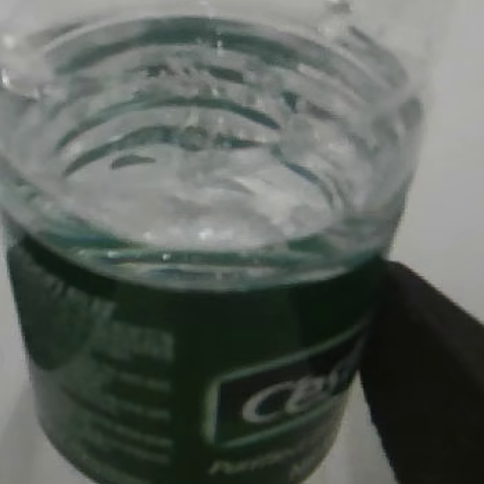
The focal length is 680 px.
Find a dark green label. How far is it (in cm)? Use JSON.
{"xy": [178, 394], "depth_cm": 8.9}
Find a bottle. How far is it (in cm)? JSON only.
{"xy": [199, 17], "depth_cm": 29.6}
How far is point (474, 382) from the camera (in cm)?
8.0
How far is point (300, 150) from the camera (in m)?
0.224
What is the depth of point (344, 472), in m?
0.141
